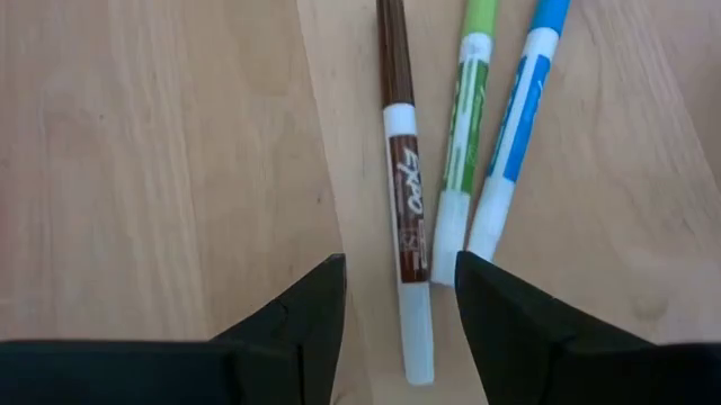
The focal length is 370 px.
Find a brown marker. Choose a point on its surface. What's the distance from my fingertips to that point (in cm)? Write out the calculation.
Where the fingertips would meet: at (398, 266), depth ≈ 10.9 cm
Brown marker: at (397, 80), depth ≈ 12.9 cm
Forward = object depth - fingertip depth = 12.9 - 10.9 = 2.0 cm
Right of the fingertips ≈ 0.1 cm
Down from the fingertips ≈ -6.2 cm
Total distance = √(forward² + right² + down²) = √(2.0² + 0.1² + (-6.2)²) = 6.5 cm
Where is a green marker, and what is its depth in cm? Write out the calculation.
Pixel: (477, 45)
Opposite edges: (448, 139), (478, 143)
Apparent size = √((478 - 448)² + (143 - 139)²) = 30 px
Physical size ≈ 1.0 cm
Distance = focal length × physical size / apparent size = 370 × 1.0 / 30 = 12.3 cm
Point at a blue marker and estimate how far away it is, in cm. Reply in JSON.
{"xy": [514, 136], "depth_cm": 12.4}
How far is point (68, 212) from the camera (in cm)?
12.0
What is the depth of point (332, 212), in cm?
12.4
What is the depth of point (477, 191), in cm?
12.8
